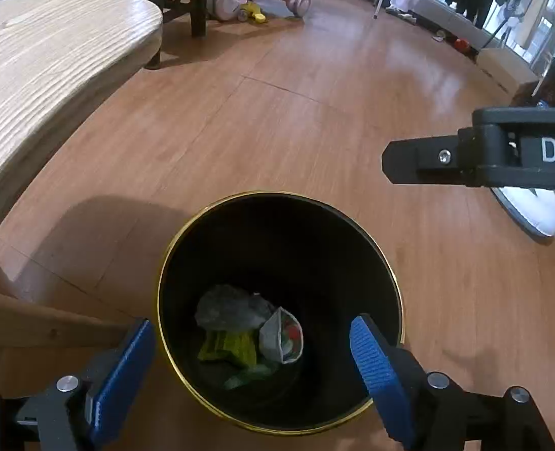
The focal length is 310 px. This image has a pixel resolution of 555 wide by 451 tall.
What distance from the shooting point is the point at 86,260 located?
0.501 m

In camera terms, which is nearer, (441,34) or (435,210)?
(435,210)

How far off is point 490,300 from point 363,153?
0.559m

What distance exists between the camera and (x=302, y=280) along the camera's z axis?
1.512 feet

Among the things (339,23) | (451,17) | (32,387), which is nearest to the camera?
(32,387)

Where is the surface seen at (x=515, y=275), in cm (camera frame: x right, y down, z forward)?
(77.4, 14.7, 77.9)

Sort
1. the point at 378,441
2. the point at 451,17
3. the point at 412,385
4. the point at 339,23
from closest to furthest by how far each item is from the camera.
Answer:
the point at 412,385
the point at 378,441
the point at 339,23
the point at 451,17

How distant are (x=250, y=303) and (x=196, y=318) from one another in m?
0.088

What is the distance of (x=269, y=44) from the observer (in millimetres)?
1159

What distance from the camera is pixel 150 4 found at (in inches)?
6.78

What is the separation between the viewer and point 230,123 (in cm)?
80.0

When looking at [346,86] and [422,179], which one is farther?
[346,86]

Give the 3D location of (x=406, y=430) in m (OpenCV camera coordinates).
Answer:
(0.035, 0.052, 0.063)

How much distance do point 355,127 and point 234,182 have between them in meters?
0.476

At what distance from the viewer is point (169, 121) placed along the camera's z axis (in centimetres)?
75.3

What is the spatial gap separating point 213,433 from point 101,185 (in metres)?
0.543

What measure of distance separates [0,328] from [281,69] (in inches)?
44.21

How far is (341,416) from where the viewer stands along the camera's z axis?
228mm

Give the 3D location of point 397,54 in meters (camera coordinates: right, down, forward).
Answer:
(0.723, -1.003, 1.539)

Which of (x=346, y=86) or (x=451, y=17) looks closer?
(x=346, y=86)

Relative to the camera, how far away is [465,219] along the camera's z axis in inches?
33.01

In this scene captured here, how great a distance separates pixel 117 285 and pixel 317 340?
1.179ft

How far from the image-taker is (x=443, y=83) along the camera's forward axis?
1.477 metres
